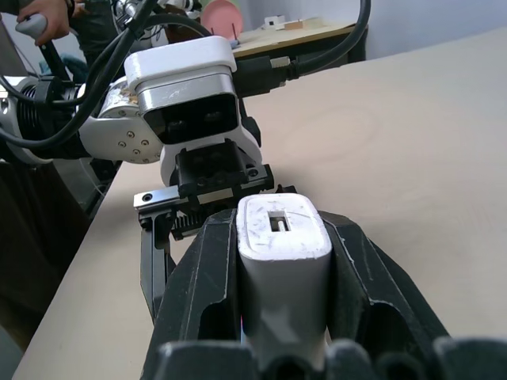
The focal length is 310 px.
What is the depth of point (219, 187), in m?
0.16
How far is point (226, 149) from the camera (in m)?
0.17
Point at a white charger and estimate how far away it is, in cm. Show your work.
Pixel: (280, 261)
Opposite edges: (242, 281), (328, 281)
Span in pixels = 328 - 242 = 86 px
True span ≈ 2.0 cm
Depth = focal length · true span / span in pixels = 310 · 2.0 / 86 = 7.2 cm
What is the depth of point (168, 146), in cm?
17.2
